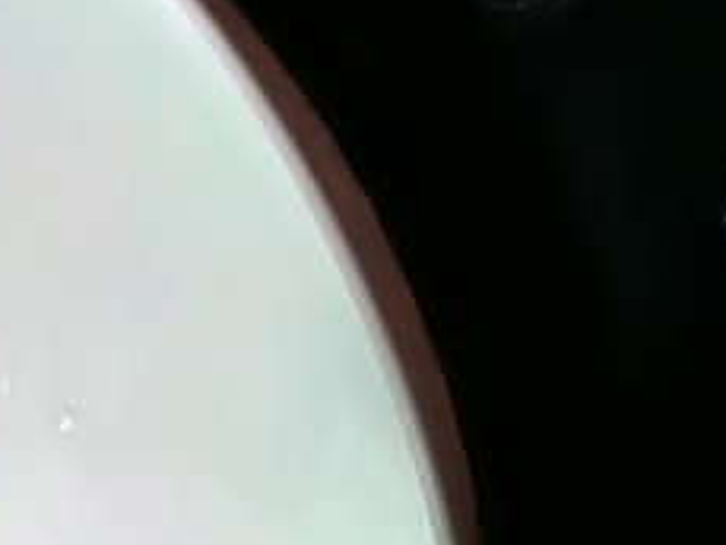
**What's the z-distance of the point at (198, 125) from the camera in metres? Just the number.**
0.111

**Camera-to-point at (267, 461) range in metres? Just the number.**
0.114

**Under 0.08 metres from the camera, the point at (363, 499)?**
No.

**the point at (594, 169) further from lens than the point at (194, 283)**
No.

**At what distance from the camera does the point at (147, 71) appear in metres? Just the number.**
0.113

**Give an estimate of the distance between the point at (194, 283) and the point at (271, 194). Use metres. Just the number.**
0.015

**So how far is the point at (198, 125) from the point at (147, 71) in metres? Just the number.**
0.008

